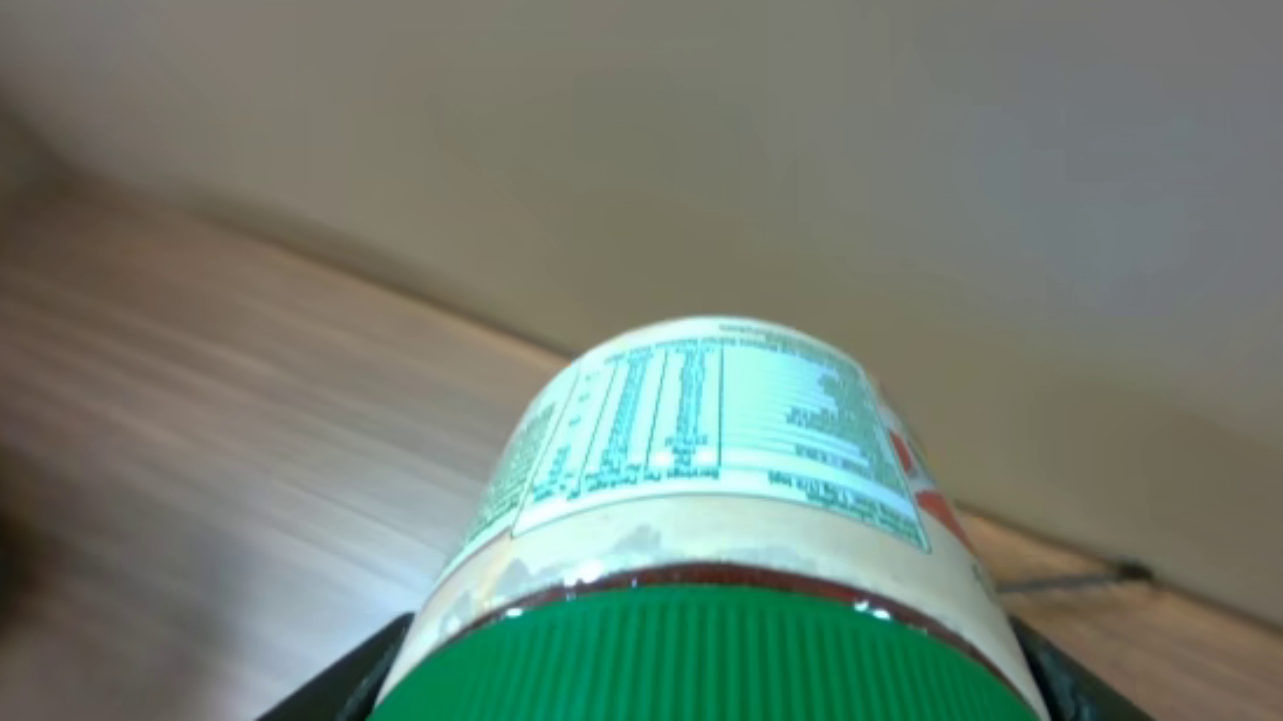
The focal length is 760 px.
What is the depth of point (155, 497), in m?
0.455
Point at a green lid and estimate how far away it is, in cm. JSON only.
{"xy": [687, 691], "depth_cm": 5.4}
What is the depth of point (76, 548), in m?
0.438
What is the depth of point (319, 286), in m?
0.555
